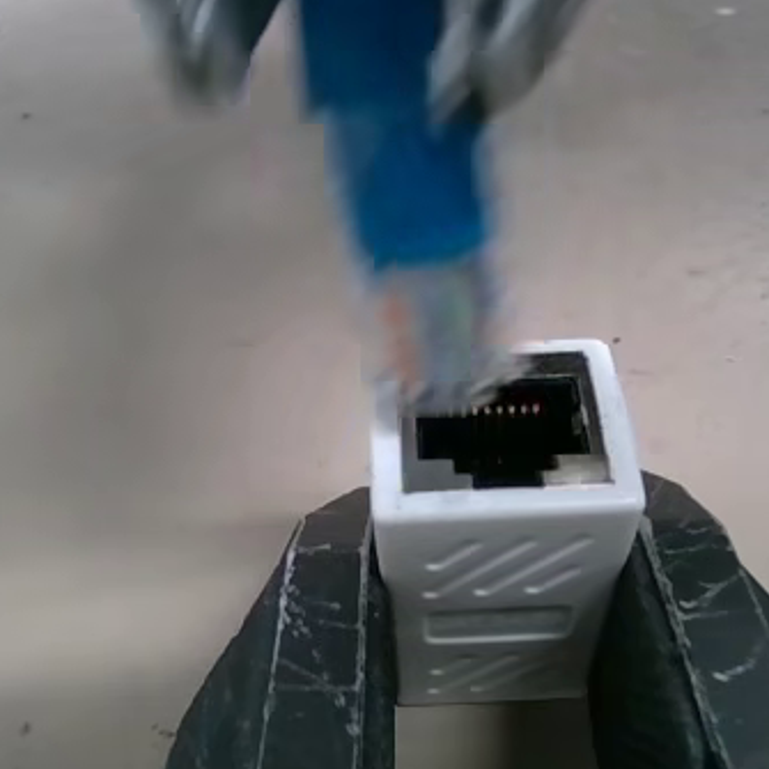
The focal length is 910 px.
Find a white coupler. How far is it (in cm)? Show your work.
Pixel: (506, 519)
Opposite edges: (372, 531), (642, 513)
Size in pixels = √((642 − 372)² + (531 − 513)²) = 271 px
True size ≈ 2.1 cm
Distance = focal length × true size / size in pixels = 910 × 2.1 / 271 = 7.1 cm
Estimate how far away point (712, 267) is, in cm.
12.8
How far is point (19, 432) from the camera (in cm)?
11.3
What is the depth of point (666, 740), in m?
0.064
